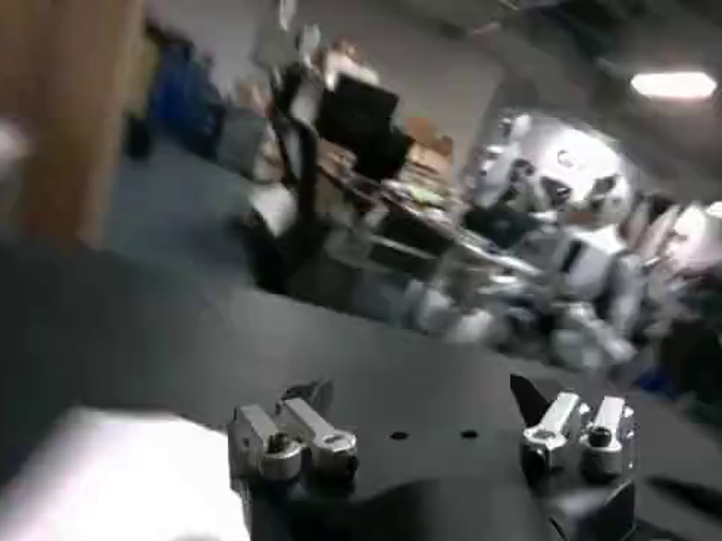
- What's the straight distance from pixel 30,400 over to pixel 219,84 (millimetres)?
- Somewhere around 6404 mm.
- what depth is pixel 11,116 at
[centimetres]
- 115.8 cm.
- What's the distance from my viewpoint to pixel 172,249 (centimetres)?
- It's about 295.2 cm away.
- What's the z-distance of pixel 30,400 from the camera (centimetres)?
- It's roughly 31.6 cm from the lens.
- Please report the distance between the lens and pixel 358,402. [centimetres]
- It's roughly 44.3 cm from the lens.
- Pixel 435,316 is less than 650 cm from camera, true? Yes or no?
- yes
